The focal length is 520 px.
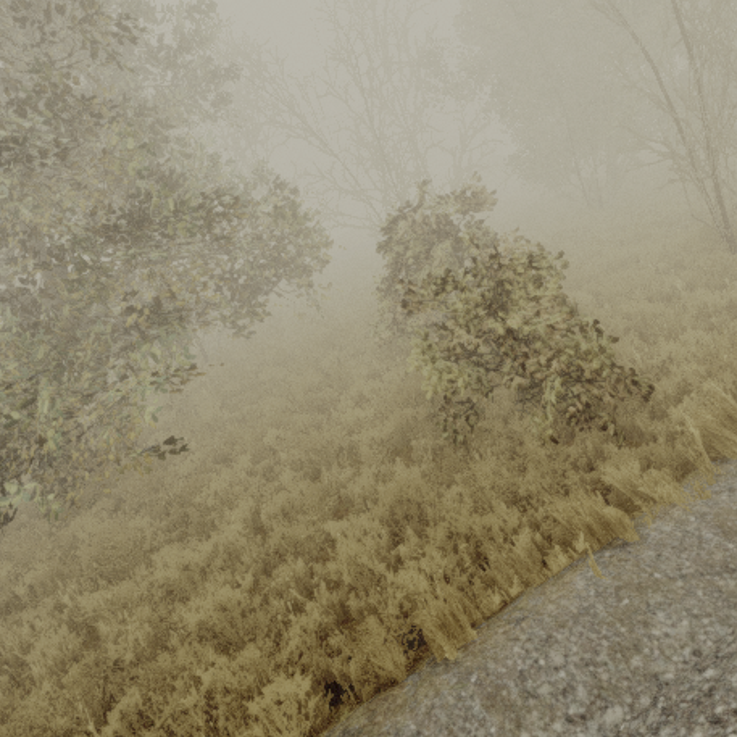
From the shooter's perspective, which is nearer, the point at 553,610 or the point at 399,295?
the point at 553,610

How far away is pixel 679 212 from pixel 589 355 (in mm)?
10348

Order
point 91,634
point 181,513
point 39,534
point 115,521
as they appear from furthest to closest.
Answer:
point 39,534 → point 115,521 → point 181,513 → point 91,634

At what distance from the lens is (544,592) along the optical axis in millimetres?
4041

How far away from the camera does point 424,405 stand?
25.8 ft

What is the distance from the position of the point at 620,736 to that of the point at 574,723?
23 centimetres

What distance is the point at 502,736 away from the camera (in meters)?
3.12

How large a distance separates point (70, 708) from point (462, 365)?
4716 mm

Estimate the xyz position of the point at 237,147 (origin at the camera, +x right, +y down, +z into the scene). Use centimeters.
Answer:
(-555, -945, 2094)

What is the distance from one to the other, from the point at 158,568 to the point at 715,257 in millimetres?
9543

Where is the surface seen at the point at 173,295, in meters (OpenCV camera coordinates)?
(-2.94, -1.13, 7.68)

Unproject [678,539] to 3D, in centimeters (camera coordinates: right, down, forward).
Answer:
(222, 120, 388)

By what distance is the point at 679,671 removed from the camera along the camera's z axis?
3086mm

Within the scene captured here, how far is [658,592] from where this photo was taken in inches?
140

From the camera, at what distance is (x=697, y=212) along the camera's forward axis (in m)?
12.3

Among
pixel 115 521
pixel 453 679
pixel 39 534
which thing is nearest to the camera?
pixel 453 679

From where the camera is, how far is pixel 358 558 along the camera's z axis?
5036mm

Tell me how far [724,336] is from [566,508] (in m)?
3.16

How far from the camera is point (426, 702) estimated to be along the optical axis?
11.6 feet

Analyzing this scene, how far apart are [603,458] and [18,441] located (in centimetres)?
728

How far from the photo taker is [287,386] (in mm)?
11148

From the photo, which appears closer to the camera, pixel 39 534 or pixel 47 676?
pixel 47 676

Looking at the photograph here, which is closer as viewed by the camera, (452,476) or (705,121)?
(452,476)
